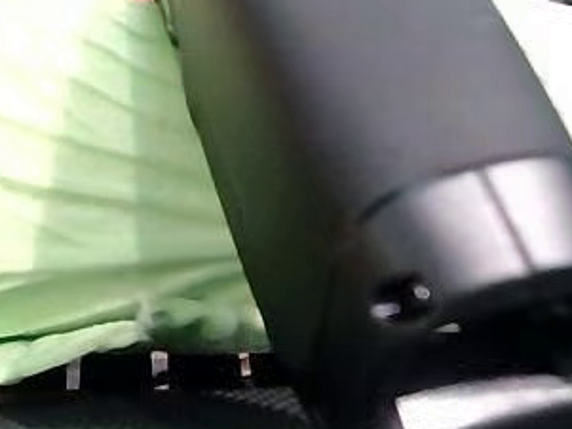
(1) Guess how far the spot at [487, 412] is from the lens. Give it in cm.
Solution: 6.1 cm.
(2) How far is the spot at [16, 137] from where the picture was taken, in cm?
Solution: 9.4 cm.
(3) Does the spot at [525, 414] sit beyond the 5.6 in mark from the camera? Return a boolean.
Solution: false
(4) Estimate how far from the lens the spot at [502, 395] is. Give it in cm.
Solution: The camera is 6.1 cm from the spot at [502, 395].
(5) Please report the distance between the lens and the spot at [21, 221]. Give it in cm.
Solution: Close to 9.4 cm.
